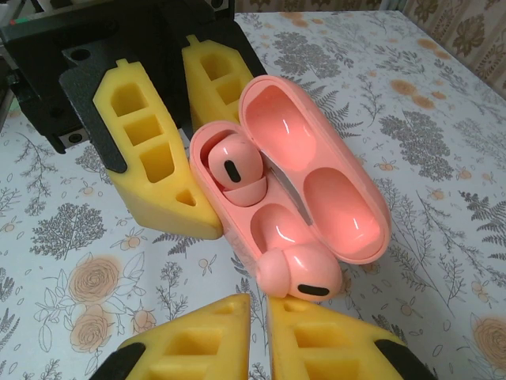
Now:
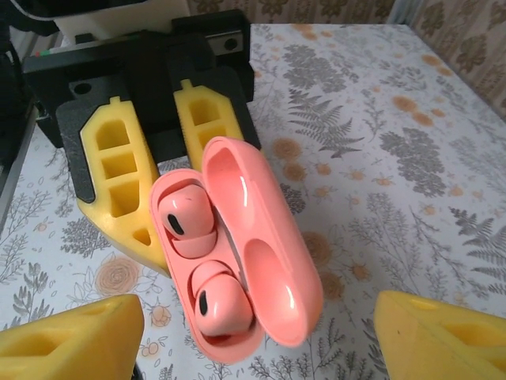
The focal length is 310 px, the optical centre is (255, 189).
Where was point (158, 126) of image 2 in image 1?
hidden
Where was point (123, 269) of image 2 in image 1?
[101, 271]
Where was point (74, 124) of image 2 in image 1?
moved
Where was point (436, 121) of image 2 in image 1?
[438, 104]
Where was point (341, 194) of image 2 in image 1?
hidden
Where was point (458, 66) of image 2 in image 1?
[455, 49]
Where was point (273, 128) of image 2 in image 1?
hidden
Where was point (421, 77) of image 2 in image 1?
[419, 60]
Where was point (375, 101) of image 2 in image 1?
[372, 86]
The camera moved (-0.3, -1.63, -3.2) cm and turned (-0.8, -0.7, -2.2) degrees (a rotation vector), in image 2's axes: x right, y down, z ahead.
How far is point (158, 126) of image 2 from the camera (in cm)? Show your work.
Match in image 1: hidden, so can't triangulate
Depth ≈ 15.5 cm
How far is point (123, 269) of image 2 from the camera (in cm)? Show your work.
Match in image 1: (101, 271)
Lens distortion: small
With the camera's turn undone = (101, 271) rotated by (0.8, 0.7, 2.2) degrees = (103, 260)
Disparity in x = 103 − 123 = -20 px
Pixels from centre = 103 − 255 = -152 px
Depth = (focal length × move right − pixels from centre × move ahead) / disparity = (310 × (-0.3) − (-152) × (-3.2)) / (-20) = (-93 − 486.4) / (-20) = -579.4 / (-20) = 29.0 cm
